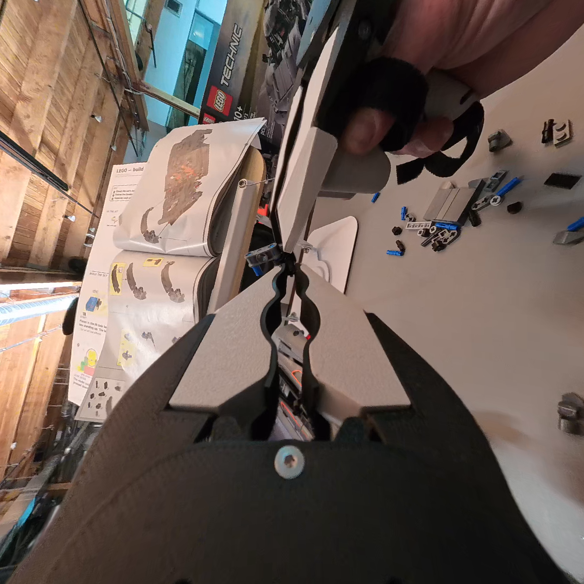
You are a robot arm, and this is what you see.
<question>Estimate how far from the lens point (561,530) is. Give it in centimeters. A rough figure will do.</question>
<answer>14 cm</answer>
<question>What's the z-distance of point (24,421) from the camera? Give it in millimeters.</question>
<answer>4899 mm</answer>
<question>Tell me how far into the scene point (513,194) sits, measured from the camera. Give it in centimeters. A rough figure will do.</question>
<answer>20 cm</answer>
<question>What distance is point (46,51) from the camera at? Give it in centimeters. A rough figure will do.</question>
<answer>341 cm</answer>
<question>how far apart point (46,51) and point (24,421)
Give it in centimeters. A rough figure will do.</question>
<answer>642 cm</answer>
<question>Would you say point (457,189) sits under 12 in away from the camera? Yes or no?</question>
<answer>Yes</answer>
